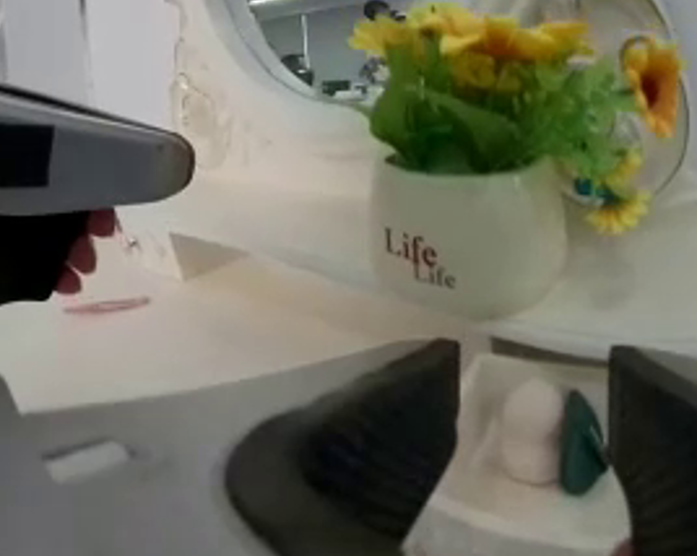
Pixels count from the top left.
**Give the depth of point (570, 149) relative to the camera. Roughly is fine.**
approx. 16 cm

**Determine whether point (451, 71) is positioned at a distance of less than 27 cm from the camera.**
yes

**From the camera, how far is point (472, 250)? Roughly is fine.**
approx. 19 cm

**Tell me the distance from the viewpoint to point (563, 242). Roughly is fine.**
approx. 20 cm

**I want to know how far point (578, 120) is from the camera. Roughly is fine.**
approx. 16 cm

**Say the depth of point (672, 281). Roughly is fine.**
approx. 18 cm

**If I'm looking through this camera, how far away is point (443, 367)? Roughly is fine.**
approx. 11 cm

